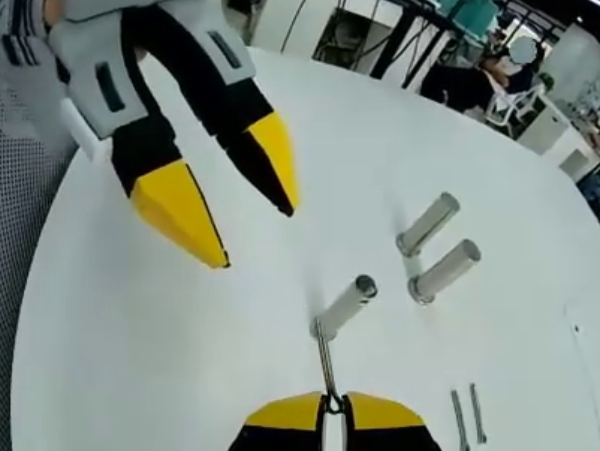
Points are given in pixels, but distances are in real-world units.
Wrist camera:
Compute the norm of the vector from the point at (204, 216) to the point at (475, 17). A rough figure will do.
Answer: about 1814 mm
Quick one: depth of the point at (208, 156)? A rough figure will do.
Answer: about 266 mm
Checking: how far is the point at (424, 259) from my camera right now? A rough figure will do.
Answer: about 271 mm
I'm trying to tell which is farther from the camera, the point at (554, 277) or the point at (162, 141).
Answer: the point at (554, 277)
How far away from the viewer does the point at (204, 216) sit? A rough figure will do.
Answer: about 117 mm
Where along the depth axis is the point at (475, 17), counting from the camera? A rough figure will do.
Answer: about 1205 mm
